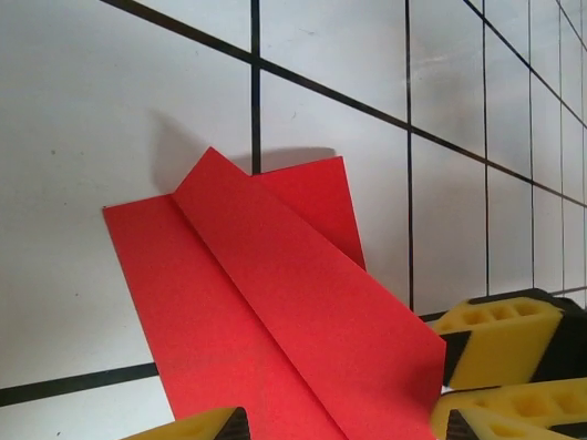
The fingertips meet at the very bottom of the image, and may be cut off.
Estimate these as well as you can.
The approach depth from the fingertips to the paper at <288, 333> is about 5.6 cm.
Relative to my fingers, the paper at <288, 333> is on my left.
